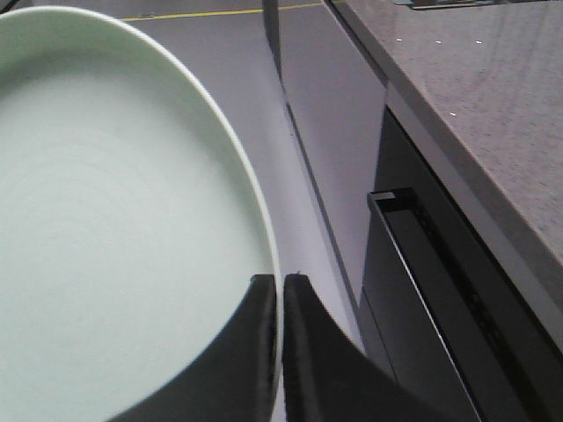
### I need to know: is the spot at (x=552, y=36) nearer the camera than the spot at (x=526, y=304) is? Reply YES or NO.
NO

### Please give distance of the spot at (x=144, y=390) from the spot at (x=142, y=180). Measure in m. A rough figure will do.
0.07 m

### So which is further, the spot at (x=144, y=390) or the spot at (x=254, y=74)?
The spot at (x=254, y=74) sits farther back.

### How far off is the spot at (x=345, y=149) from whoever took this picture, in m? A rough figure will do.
Close to 1.10 m.

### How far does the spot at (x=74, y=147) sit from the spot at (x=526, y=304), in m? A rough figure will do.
About 0.44 m apart.

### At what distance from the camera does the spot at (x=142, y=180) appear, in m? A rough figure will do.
I'd say 0.15 m.

